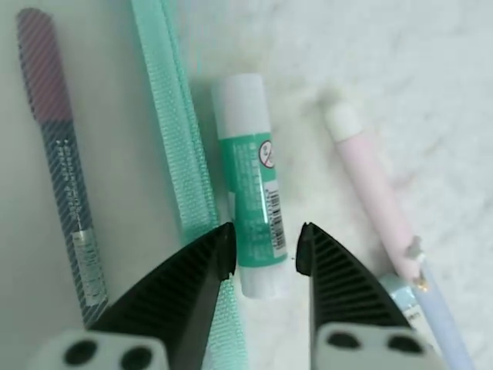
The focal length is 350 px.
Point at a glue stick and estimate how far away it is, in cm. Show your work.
Position in the image: (250, 177)
Edges: (235, 74), (270, 298)
Apparent size = √((270 - 235)² + (298 - 74)²) = 227 px
True size ≈ 9.0 cm
Distance = focal length · true size / apparent size = 350 · 9.0 / 227 = 13.9 cm
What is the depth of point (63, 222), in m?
0.148
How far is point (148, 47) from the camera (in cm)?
13.8
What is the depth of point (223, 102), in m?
0.138
